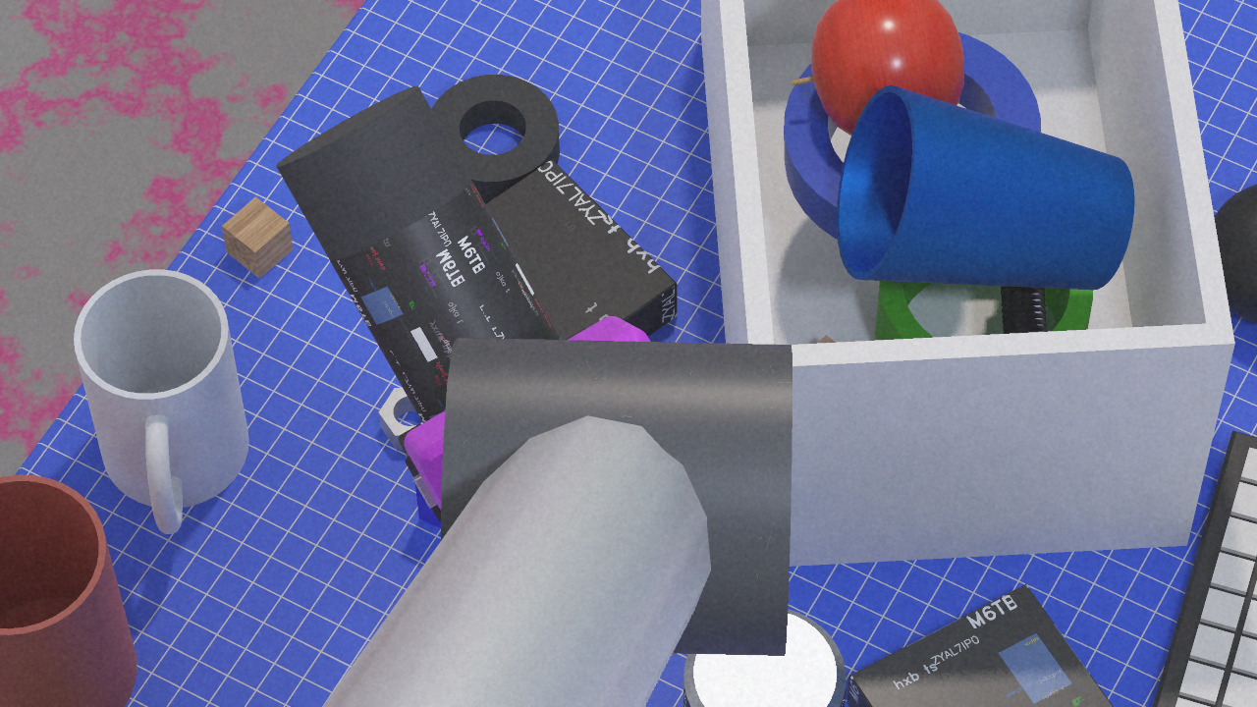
Depth estimate for the cup at x=976, y=200, please. Give it in feet. Format: JSON
=> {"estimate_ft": 5.2}
Depth of the mug at x=156, y=354 from the viewer, in feet? Format: JSON
=> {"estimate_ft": 5.6}
Find the distance between the block at x=257, y=238 and the mug at x=156, y=354. Give it in feet. Format: JSON
=> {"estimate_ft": 0.3}
